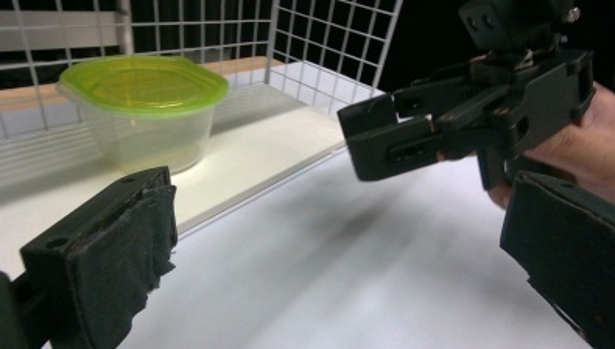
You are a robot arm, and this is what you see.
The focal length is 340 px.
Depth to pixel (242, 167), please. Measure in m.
roughly 0.281 m
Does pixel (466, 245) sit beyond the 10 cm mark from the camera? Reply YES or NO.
YES
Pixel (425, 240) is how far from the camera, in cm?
roughly 27.3 cm
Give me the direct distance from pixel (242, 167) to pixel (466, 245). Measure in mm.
roughly 196 mm
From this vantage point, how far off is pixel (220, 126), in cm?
roughly 32.9 cm
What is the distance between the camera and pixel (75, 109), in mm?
roughly 311 mm
